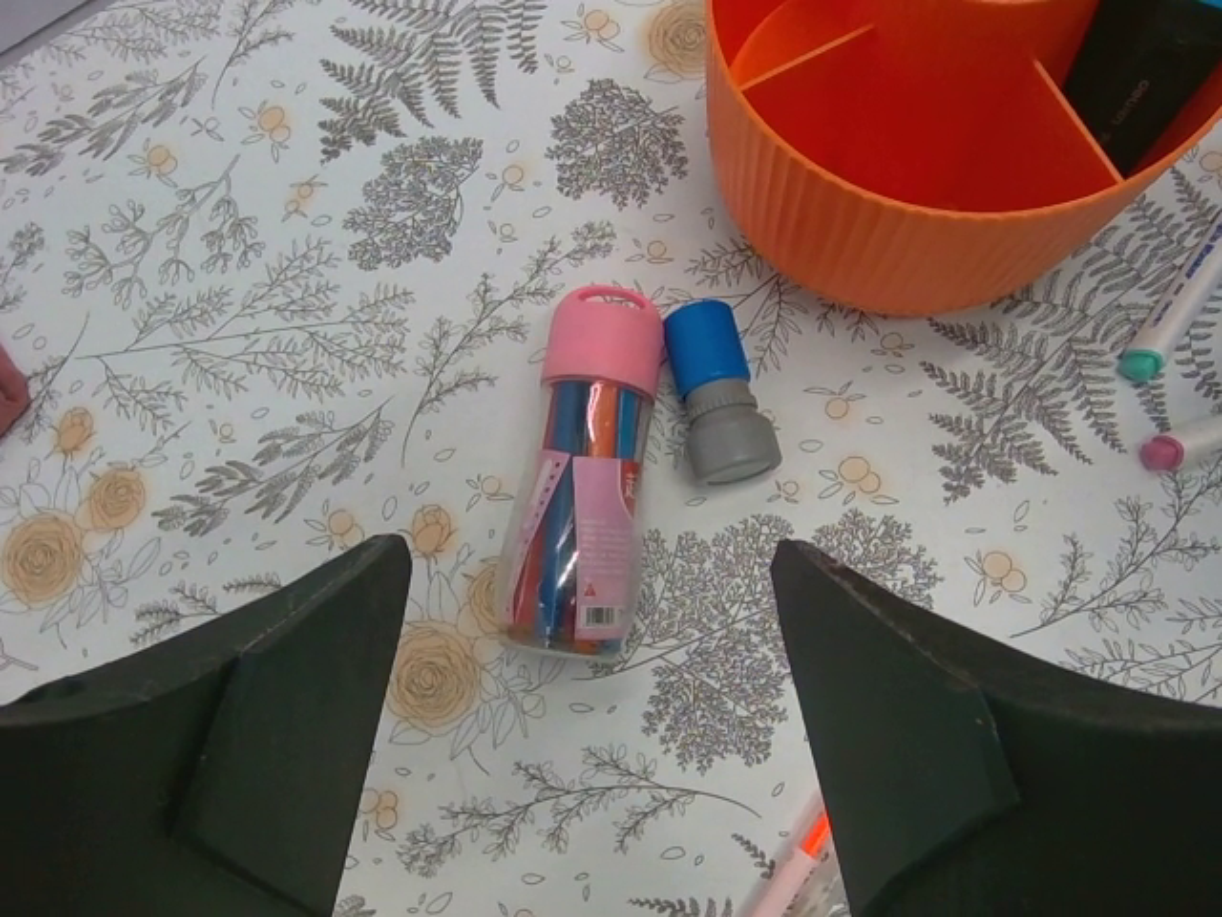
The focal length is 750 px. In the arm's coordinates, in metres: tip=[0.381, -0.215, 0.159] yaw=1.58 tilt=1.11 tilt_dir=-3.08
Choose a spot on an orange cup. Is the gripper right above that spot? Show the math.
Orange cup: at (905, 161)
Going straight down, the gripper lands at: (627, 590)
Gap right in the image ~ 0.094 m
Gap up in the image ~ 0.137 m
Image right, in the arm's axes = (cos(yaw), sin(yaw)) = (cos(1.58), sin(1.58)) = (-0.009, 1.000)
Image up, in the arm's axes = (-sin(yaw), cos(yaw)) = (-1.000, -0.009)
Move = gap right * image right + gap up * image up = 0.094 * (-0.009, 1.000) + 0.137 * (-1.000, -0.009) = (-0.138, 0.093) m
New position = tip + move = (0.381, -0.215) + (-0.138, 0.093) = (0.243, -0.122) m
Distance to move = sqrt((-0.138)**2 + 0.093**2) = 0.166 m
Lined up (within 0.02 m)? 0.166 >= 0.02, so no
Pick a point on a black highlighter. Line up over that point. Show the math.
Black highlighter: at (1148, 56)
Going straight down, the gripper lands at: (627, 590)
Gap right in the image ~ 0.150 m
Gap up in the image ~ 0.143 m
Image right, in the arm's axes = (cos(yaw), sin(yaw)) = (cos(1.58), sin(1.58)) = (-0.009, 1.000)
Image up, in the arm's axes = (-sin(yaw), cos(yaw)) = (-1.000, -0.009)
Move = gap right * image right + gap up * image up = 0.150 * (-0.009, 1.000) + 0.143 * (-1.000, -0.009) = (-0.144, 0.149) m
New position = tip + move = (0.381, -0.215) + (-0.144, 0.149) = (0.237, -0.066) m
Distance to move = sqrt((-0.144)**2 + 0.149**2) = 0.207 m
Already lined up (within 0.02 m)? 0.207 >= 0.02, so no
